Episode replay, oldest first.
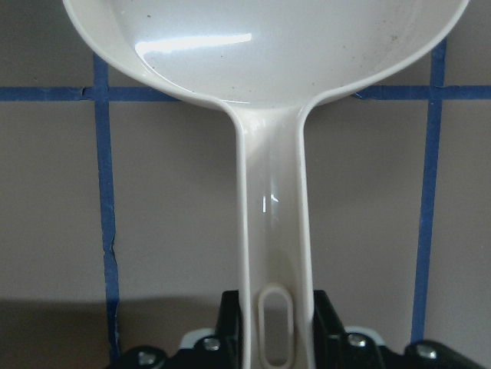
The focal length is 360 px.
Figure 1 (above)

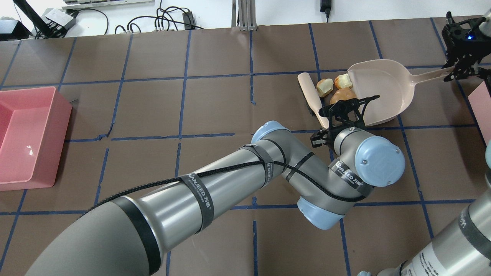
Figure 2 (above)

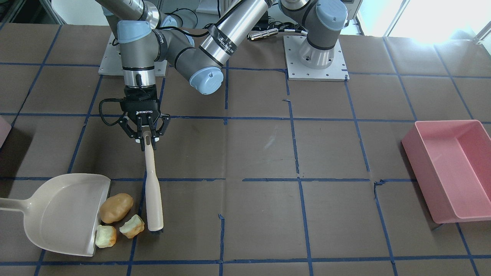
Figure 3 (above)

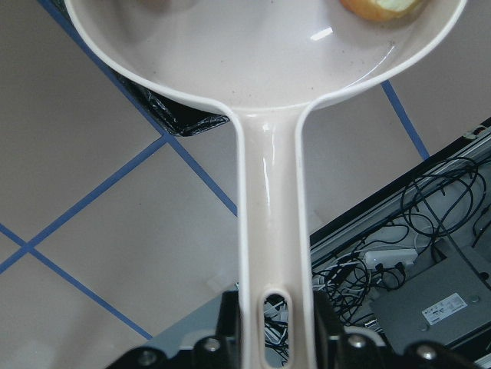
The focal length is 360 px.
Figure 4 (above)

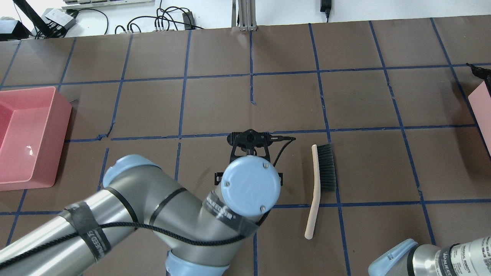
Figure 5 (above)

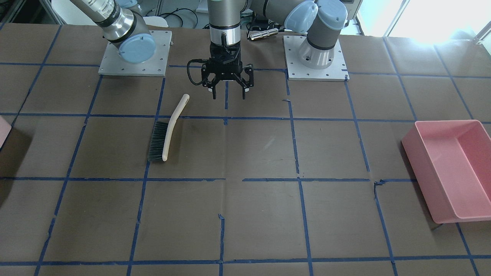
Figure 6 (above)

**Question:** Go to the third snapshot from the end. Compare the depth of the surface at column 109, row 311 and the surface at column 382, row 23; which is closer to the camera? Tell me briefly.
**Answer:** The surface at column 382, row 23, it seems.

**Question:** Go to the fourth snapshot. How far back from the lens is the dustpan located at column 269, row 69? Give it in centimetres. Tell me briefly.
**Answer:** The dustpan located at column 269, row 69 sits about 23.2 cm away.

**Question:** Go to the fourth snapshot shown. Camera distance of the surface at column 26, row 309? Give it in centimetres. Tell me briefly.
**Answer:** Around 50.5 cm.

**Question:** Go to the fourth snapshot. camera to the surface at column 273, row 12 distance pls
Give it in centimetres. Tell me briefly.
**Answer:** I'd say 23.2 cm.

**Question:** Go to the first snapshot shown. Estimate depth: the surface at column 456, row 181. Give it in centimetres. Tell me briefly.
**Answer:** The depth is 26.2 cm.

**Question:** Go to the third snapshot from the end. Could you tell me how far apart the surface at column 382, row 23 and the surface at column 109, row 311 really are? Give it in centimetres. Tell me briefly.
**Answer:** Close to 50.4 cm.

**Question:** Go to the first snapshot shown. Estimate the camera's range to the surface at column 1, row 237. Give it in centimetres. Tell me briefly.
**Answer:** Somewhere near 26.3 cm.

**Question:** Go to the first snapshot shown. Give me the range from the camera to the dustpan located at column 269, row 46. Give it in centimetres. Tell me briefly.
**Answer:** Its depth is about 22.7 cm.

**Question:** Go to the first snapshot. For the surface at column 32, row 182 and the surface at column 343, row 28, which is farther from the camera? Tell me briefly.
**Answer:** The surface at column 32, row 182, it's more distant.

